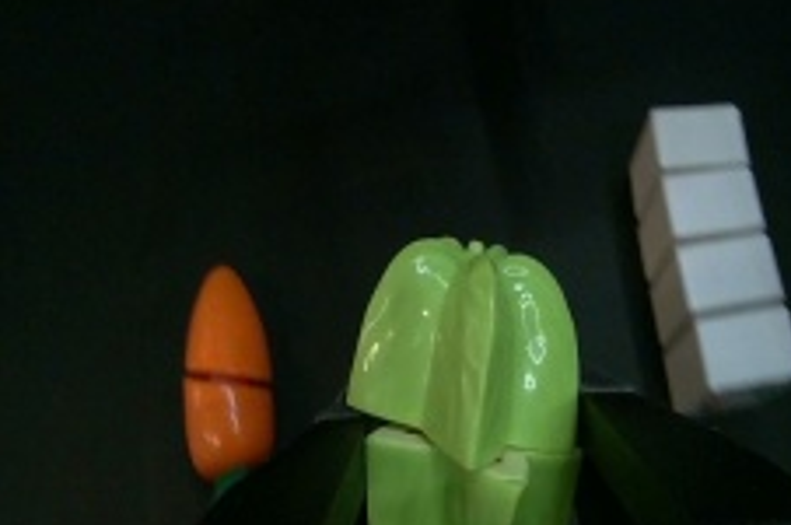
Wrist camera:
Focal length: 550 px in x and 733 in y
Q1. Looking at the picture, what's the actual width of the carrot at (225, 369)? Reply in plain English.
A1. From the image, the width of the carrot at (225, 369) is estimated at 3.3 centimeters.

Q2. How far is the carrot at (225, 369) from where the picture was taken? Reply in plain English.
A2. The distance from the camera to the carrot at (225, 369) is 21.4 centimeters.

